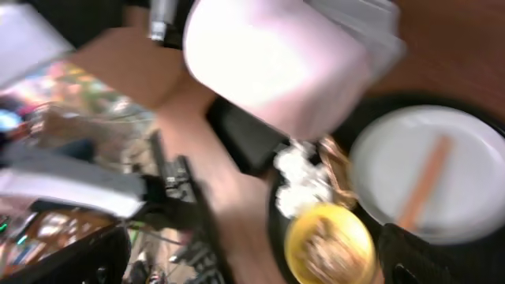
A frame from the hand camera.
**Pushing the yellow bowl at (x=335, y=213) from its right side in the image, would it travel toward the middle or the edge of the photo?**
The middle.

**Tapping the yellow bowl at (x=335, y=213) on its left edge sends it which way, away from the centre or toward the centre of the image?**
Away from the centre.

